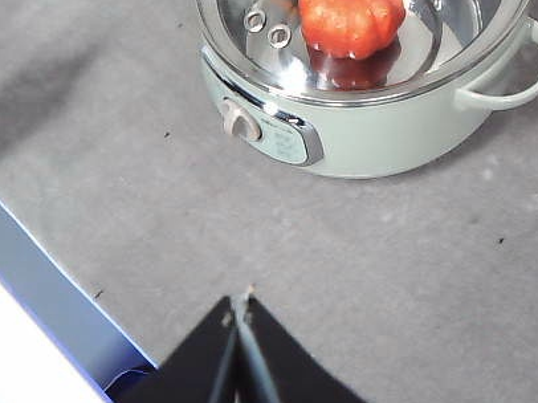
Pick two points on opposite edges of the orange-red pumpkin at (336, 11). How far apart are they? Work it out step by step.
True span ~ 7.9 cm
Edge pixels: (298, 13), (404, 10)
Span in the image = sqrt((404 - 298)**2 + (13 - 10)**2) = 106 px
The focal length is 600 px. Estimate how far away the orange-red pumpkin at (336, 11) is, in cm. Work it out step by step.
Distance from the camera = focal length * true span / span in the image = 600 * 7.9 / 106 = 44.7 cm
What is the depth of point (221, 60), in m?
0.417
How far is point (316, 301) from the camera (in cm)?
47.3
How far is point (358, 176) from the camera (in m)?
0.469
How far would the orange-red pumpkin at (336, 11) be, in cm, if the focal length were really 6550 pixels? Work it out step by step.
Distance from the camera = focal length * true span / span in the image = 6550 * 7.9 / 106 = 488.2 cm
